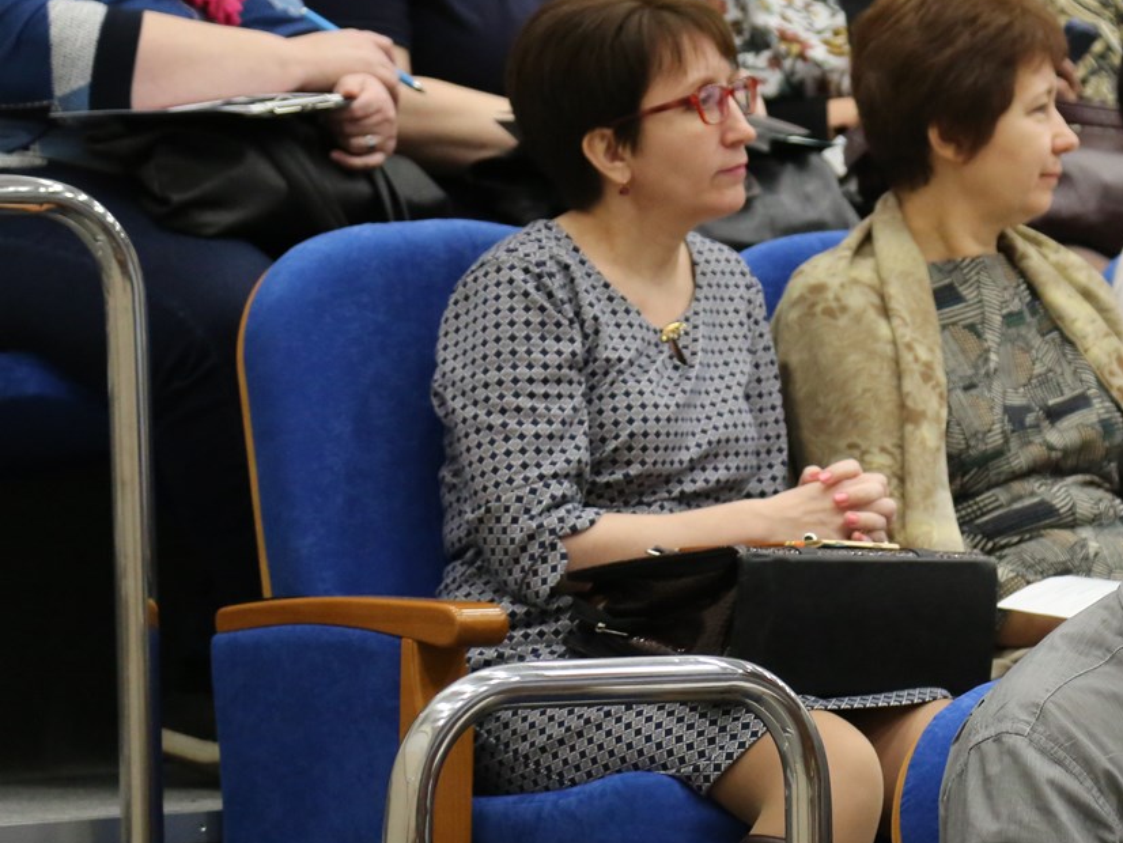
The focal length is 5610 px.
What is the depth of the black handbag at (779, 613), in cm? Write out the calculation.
Endpoints: (573, 619), (996, 619)
Physical size ≈ 34.7 cm
Size in pixels = 996 - 573 = 423 px
Depth = focal length * physical size / size in pixels = 5610 * 34.7 / 423 = 460.2 cm
